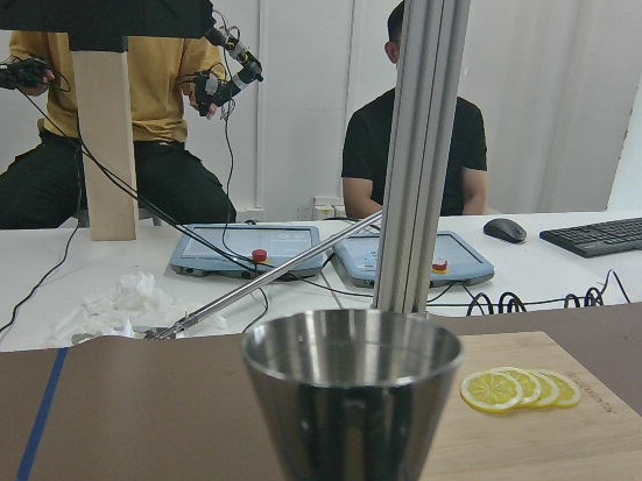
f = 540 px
The actual distance between the spot at pixel 43,73 and the spot at pixel 354,9 is close to 5 ft.
Along the camera's viewing axis, the spot at pixel 584,259 is 4 ft out.
A string stretched from the spot at pixel 584,259 to the spot at pixel 375,464 would measure 4 ft.
In this image, the depth of the spot at pixel 43,73 is roughly 4 ft.
The estimated depth of the spot at pixel 588,268 from the camera is 4 ft.
The segment joining the spot at pixel 588,268 and the spot at pixel 601,163 has a length of 4 ft.
The spot at pixel 354,9 appears at a camera distance of 8 ft.
In this photo, of the spot at pixel 601,163 and the spot at pixel 375,464, the one closer to the camera is the spot at pixel 375,464.
